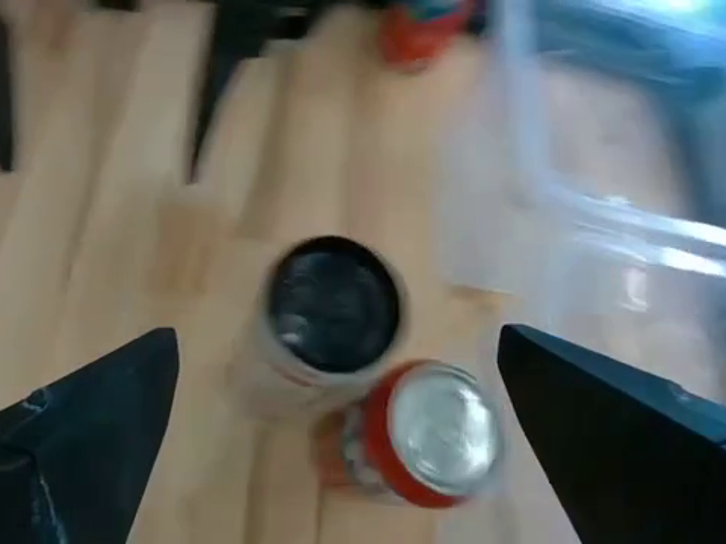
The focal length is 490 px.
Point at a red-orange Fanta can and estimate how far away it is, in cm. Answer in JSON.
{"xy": [422, 23], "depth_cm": 41.1}
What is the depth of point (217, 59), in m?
0.200
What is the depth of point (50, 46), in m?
0.382
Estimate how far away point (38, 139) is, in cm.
34.8
